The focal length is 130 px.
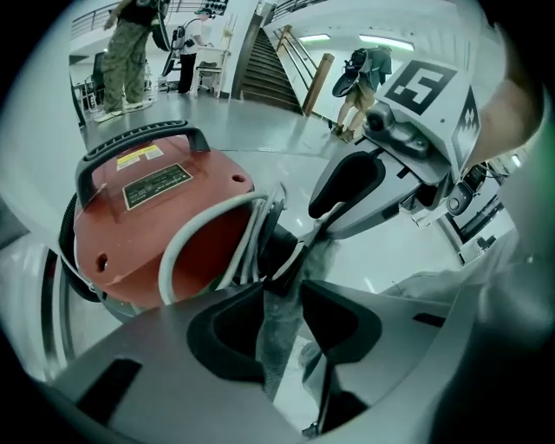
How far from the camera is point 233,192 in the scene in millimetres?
106

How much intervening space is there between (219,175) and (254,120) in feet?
3.120

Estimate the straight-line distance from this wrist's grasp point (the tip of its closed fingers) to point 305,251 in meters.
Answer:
0.035

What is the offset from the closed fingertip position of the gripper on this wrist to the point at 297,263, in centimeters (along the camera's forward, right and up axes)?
(1.8, 0.8, 0.8)

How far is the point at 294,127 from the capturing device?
1005 millimetres

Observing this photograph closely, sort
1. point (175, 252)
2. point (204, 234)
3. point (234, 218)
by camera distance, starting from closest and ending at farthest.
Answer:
1. point (175, 252)
2. point (204, 234)
3. point (234, 218)

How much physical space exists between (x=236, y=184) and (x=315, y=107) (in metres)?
4.515

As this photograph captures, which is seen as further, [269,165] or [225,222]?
[269,165]

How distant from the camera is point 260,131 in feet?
2.188

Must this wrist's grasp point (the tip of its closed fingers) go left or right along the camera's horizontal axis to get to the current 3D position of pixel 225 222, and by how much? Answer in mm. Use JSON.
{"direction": "left", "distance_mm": 51}

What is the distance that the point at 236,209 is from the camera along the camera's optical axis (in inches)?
4.14

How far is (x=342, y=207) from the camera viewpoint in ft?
0.408

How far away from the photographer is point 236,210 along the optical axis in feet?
0.346

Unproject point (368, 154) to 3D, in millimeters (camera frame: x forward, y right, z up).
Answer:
(113, 90, 65)

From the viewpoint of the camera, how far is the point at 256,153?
479 mm

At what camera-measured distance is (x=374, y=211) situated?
100mm

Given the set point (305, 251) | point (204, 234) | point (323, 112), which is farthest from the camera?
point (323, 112)

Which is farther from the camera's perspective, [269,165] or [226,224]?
[269,165]

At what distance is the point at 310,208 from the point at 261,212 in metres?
0.056

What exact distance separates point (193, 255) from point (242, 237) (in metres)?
0.044

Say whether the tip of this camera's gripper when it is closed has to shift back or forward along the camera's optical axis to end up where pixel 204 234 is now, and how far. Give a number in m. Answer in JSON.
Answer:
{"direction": "back", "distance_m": 0.026}

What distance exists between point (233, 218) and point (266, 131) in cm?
78.4

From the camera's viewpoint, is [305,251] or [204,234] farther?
[305,251]

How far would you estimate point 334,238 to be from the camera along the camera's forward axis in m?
0.133

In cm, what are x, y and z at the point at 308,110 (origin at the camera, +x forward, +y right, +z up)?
(210.8, 53.3, 208.8)

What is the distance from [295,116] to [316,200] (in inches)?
80.28

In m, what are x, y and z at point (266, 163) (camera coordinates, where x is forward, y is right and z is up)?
(0.457, -0.051, 0.199)
